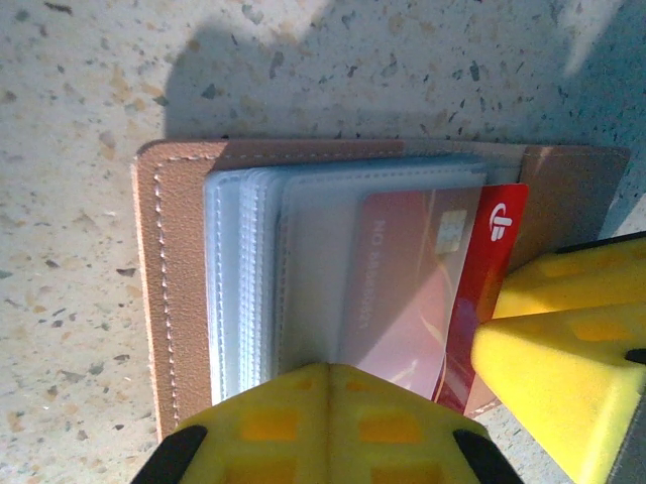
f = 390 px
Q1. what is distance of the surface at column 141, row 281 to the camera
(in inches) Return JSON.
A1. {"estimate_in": 3.1}

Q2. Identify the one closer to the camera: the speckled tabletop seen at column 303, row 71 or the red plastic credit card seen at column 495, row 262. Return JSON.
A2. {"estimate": "speckled tabletop"}

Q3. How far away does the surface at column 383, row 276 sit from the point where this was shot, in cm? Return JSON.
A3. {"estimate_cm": 8.9}

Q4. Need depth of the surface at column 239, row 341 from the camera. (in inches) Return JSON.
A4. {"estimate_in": 3.3}

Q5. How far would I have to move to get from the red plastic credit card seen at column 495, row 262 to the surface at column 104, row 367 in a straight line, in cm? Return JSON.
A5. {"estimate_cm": 9.9}

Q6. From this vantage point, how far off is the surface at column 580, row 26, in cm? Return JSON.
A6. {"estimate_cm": 11.2}

